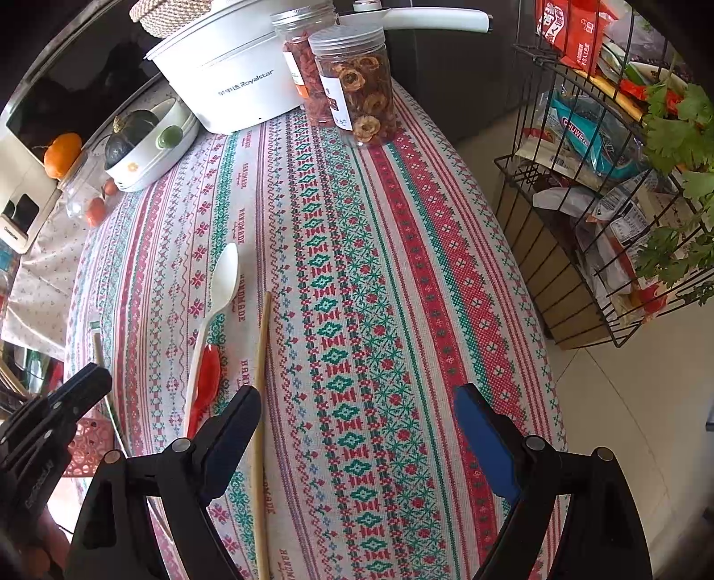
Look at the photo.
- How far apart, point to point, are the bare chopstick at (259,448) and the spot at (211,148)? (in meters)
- 0.357 m
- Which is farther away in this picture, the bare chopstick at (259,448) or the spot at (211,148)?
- The spot at (211,148)
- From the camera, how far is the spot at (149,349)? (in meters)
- 0.205 m
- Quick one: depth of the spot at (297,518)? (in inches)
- 5.5 in
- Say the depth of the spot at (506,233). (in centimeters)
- 39.9 cm
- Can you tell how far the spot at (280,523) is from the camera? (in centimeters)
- 14.1 cm
